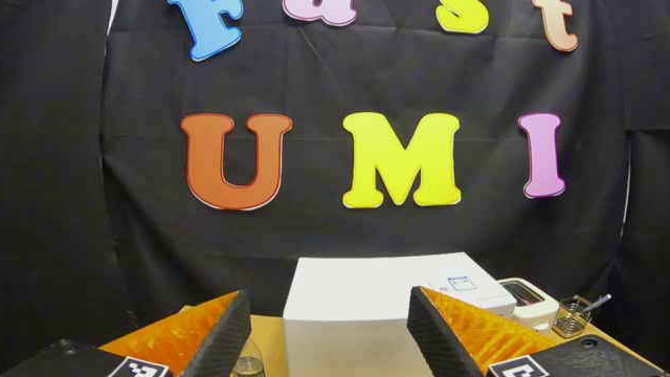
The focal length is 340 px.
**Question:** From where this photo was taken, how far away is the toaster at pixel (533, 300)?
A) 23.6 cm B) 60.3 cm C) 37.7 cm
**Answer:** B)

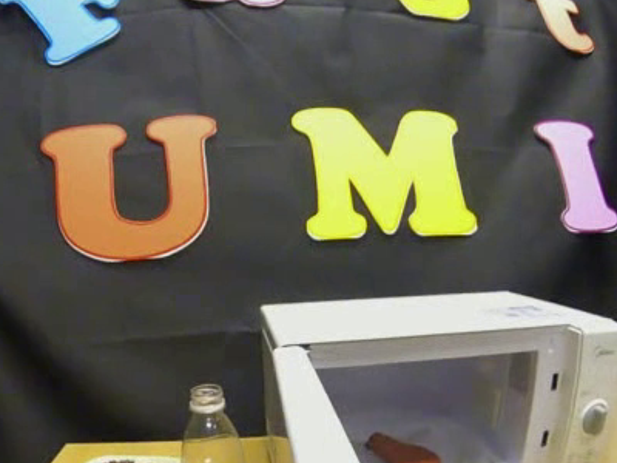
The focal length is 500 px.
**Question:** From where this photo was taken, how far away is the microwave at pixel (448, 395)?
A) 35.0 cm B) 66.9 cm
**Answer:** B)

